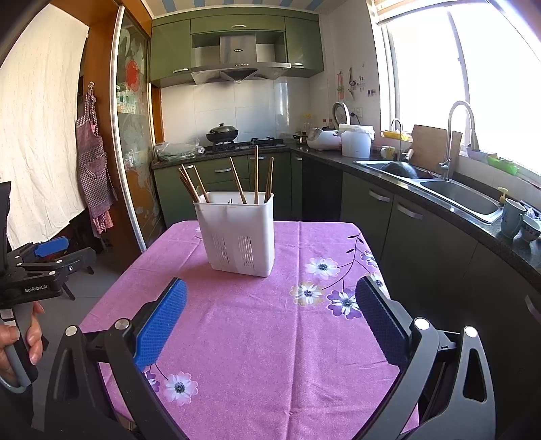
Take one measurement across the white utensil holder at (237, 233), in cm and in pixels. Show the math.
True size ≈ 16.2 cm
Edges: (234, 192), (234, 272)
Apparent size = 272 - 192 = 80 px
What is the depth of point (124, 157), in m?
1.122
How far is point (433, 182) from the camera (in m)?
0.720
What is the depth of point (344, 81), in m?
1.538
